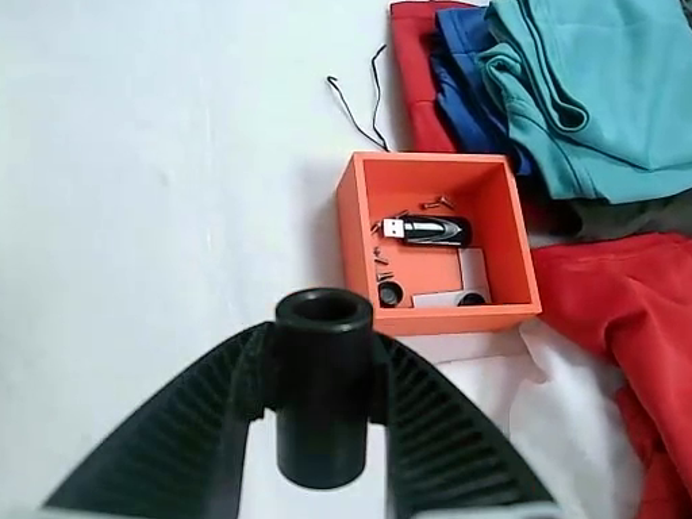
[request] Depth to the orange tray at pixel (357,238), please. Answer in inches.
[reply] 13.7 inches.
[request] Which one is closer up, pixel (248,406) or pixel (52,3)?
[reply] Pixel (248,406).
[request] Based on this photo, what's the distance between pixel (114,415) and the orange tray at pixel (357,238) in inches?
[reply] 6.4 inches.
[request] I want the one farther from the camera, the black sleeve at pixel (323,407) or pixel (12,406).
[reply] Pixel (12,406).
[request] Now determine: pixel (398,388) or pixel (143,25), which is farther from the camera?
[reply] Pixel (143,25).
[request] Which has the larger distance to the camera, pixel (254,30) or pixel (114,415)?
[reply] Pixel (254,30).
